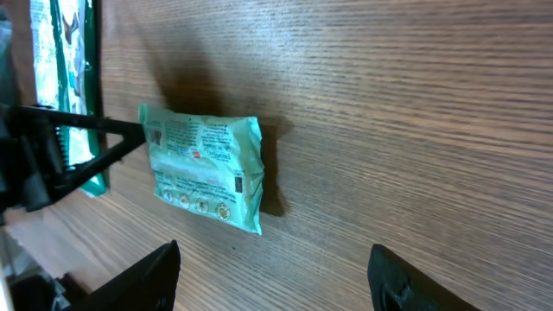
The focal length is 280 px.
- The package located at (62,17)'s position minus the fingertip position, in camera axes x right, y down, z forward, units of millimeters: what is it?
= (-221, -179, 197)
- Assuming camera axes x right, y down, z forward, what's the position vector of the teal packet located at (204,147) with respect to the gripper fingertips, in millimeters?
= (-46, -40, 91)
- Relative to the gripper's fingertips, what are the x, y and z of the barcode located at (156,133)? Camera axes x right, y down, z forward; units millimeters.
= (-89, -51, 119)
